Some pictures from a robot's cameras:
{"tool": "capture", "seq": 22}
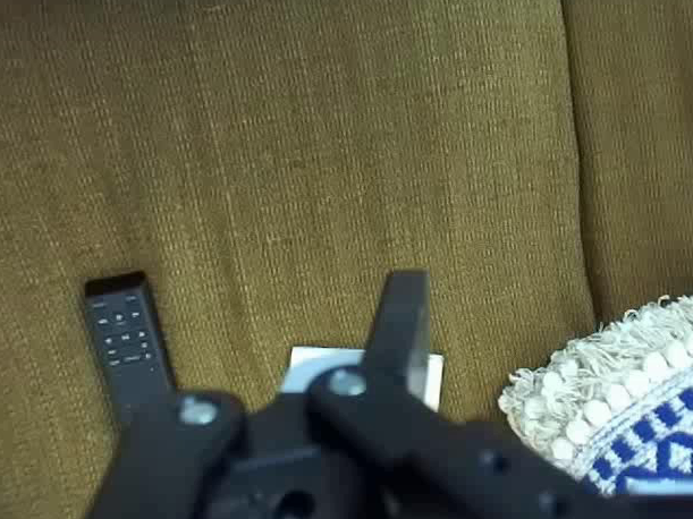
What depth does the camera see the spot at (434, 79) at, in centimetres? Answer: 64.7 centimetres
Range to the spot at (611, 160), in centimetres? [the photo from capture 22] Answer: 67.4 centimetres
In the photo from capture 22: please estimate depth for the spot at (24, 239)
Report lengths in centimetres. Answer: 68.5 centimetres
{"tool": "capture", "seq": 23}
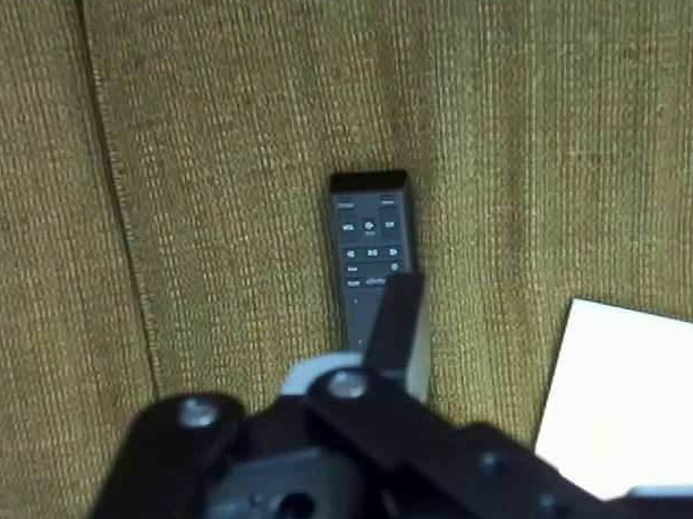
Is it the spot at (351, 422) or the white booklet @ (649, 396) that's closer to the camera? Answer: the spot at (351, 422)
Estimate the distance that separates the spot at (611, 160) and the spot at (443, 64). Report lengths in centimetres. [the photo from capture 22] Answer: 16.5 centimetres
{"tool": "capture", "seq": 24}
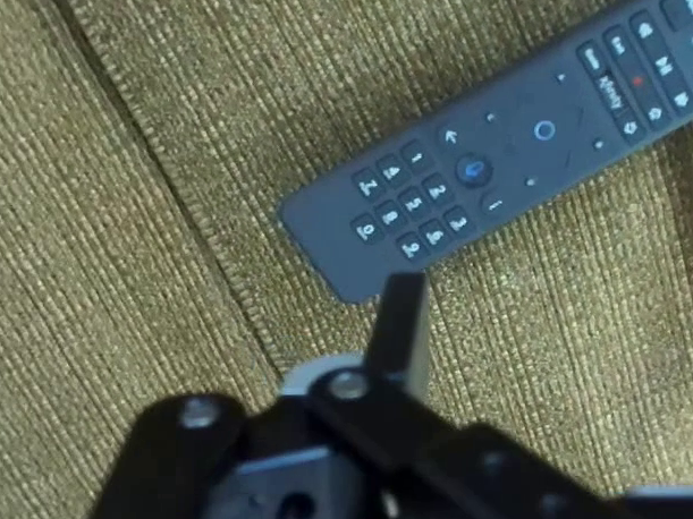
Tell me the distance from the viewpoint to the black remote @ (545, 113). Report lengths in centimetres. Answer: 25.7 centimetres
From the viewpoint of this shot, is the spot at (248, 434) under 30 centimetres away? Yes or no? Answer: yes
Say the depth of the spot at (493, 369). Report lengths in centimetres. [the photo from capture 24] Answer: 31.1 centimetres
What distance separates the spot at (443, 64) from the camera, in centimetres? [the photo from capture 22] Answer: 64.5 centimetres
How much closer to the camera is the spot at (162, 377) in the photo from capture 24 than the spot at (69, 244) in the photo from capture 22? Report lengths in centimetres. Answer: 35.0 centimetres
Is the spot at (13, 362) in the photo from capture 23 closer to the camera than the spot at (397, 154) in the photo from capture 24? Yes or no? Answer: no
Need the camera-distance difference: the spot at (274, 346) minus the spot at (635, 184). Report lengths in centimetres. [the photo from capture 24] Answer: 4.6 centimetres
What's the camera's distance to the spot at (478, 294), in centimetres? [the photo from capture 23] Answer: 50.5 centimetres
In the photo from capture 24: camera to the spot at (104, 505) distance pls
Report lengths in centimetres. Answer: 9.8 centimetres
